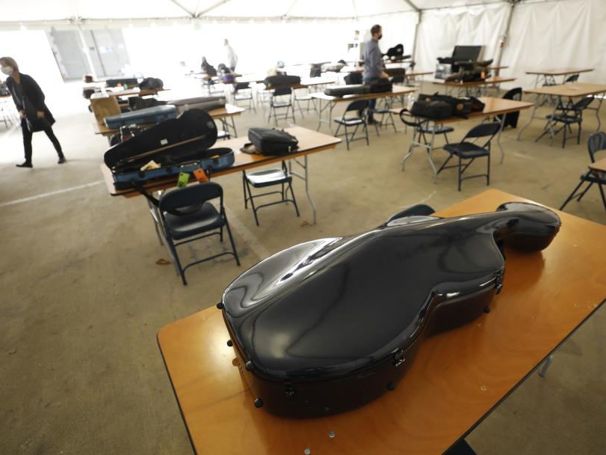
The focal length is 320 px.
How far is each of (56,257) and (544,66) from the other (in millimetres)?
12475

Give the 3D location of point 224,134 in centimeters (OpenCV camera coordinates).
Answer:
(-119, -143, 498)

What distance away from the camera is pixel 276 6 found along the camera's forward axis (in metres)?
11.9

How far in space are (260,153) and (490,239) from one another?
2.26 metres

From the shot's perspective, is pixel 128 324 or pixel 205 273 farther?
pixel 205 273

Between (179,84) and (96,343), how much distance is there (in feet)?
44.2

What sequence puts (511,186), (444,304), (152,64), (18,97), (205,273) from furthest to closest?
(152,64) → (18,97) → (511,186) → (205,273) → (444,304)

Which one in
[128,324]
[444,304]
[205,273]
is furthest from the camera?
[205,273]

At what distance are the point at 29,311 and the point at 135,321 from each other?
907 millimetres

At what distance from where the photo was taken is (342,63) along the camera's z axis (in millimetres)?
10594

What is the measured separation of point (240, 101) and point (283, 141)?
907 cm

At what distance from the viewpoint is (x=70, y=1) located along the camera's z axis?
8.79 m

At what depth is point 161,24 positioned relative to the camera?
10.7 m

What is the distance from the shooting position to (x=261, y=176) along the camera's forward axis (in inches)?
133

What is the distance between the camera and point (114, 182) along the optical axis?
7.51 ft

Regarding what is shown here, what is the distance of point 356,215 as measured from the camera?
11.5 feet

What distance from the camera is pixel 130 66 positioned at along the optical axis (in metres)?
13.3

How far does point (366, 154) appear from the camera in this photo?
540 cm

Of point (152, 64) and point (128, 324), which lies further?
point (152, 64)

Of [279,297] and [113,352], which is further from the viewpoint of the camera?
[113,352]

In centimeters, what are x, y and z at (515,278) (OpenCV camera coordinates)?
(80, 19, 117)

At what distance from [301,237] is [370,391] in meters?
2.47

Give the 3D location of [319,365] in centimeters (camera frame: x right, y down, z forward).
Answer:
(4, 28, 66)
